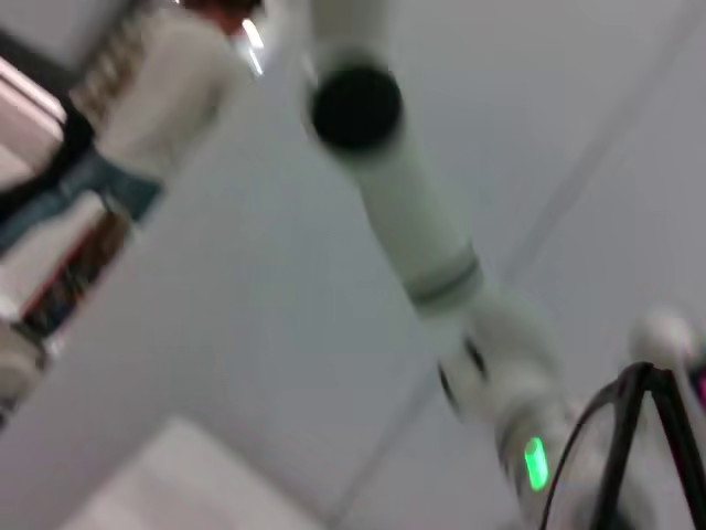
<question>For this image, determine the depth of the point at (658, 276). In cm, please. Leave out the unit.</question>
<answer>53.8</answer>
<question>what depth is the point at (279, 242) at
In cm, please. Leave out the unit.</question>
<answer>61.5</answer>
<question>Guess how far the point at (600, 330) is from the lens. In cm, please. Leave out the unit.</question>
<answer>54.6</answer>
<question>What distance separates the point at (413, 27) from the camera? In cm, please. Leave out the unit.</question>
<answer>56.9</answer>
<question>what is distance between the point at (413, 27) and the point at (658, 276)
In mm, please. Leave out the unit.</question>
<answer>287</answer>
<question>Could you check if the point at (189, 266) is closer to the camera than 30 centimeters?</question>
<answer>No.</answer>
